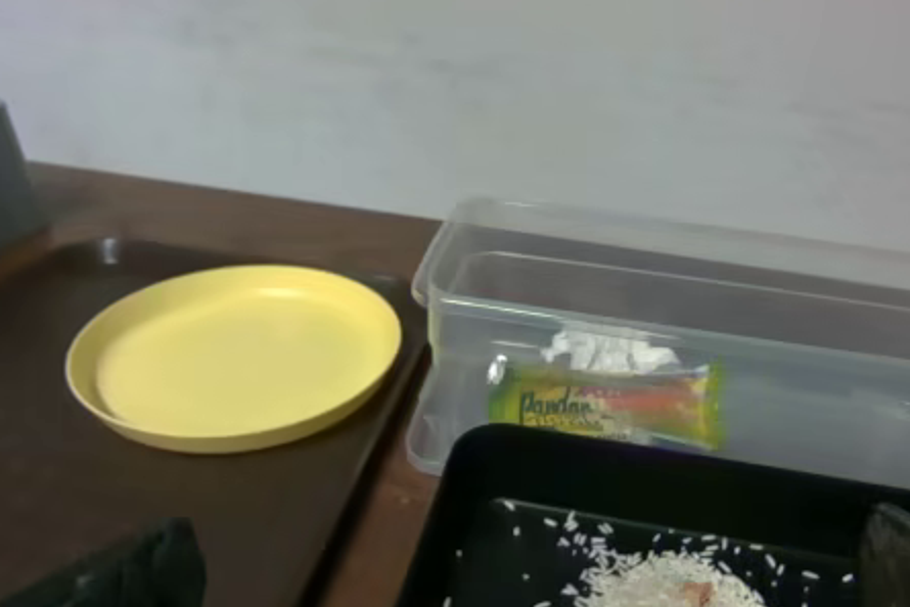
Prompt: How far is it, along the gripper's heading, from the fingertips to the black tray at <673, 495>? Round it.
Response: roughly 17 centimetres

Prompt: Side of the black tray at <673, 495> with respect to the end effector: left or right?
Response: right

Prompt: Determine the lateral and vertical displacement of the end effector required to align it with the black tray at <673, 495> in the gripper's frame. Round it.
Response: 7 centimetres right, 13 centimetres down

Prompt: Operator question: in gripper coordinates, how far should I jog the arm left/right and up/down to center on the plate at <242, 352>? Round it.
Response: 17 centimetres left, 11 centimetres down

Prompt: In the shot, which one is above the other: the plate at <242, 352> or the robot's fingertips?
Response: the plate at <242, 352>

